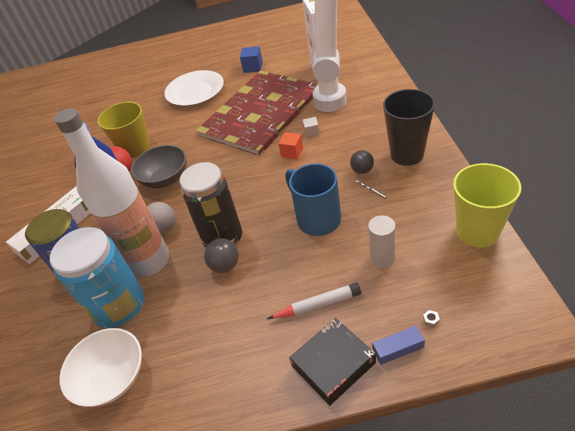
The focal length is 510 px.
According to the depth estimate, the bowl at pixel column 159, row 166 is 1022 mm from the camera.
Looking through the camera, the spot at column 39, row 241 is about 777 mm away.
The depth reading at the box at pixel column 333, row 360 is 661 mm.
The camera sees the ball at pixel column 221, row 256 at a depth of 784 mm.
